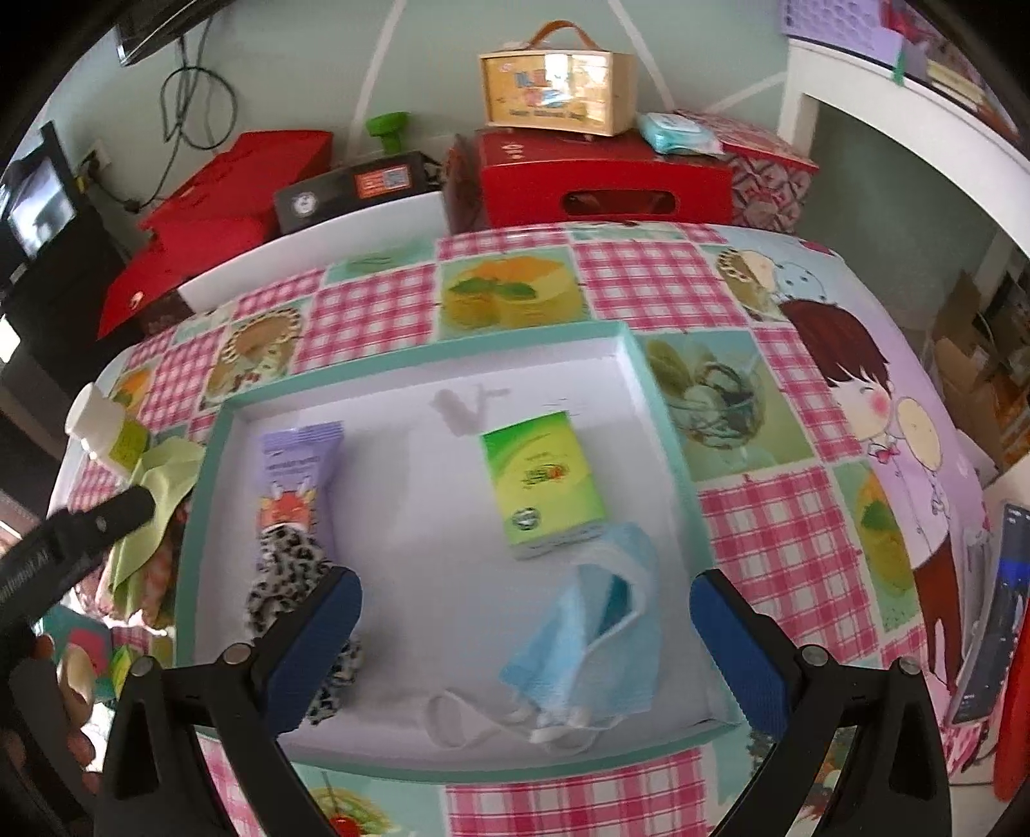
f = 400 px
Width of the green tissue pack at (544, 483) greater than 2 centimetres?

Yes.

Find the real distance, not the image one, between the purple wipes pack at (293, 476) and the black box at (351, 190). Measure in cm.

34.3

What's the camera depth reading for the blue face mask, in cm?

12.4

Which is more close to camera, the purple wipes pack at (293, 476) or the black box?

purple wipes pack

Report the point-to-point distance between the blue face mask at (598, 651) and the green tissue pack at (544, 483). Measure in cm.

8.3

